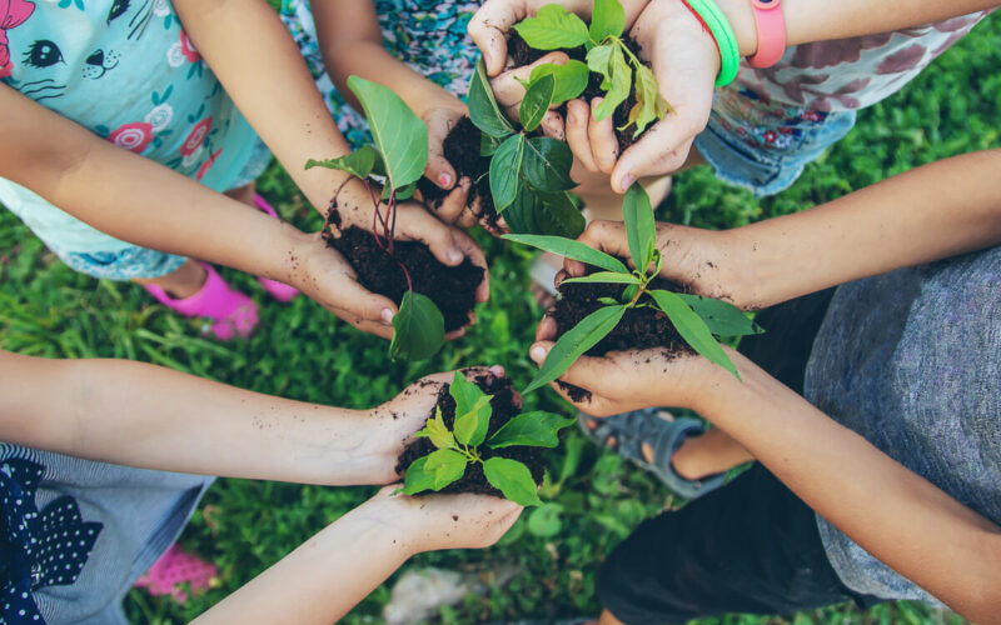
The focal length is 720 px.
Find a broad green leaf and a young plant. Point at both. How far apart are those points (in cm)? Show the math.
Broad green leaf: pixel (571, 250), depth ≈ 43.3 cm
Young plant: pixel (398, 186), depth ≈ 50.4 cm
Offset in the image plane ≈ 12.5 cm
Depth offset = 50.4 − 43.3 = 7.1 cm
Total distance = √(offset in the image plane² + depth offset²) = √(12.5² + 7.1²) = 14.4 cm
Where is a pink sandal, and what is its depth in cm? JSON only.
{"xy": [214, 305], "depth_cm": 89.8}
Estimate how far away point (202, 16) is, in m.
0.570
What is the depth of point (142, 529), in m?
0.611
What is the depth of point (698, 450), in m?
0.808
